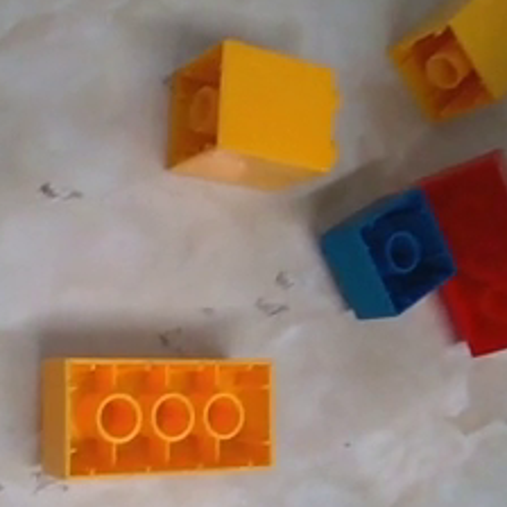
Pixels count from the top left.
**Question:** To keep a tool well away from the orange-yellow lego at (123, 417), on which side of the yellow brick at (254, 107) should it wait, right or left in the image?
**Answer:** right

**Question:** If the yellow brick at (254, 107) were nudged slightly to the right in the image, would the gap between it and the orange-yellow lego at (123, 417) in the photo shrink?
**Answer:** no

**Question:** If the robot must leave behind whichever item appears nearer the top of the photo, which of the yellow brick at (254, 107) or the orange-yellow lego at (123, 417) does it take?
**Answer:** the orange-yellow lego

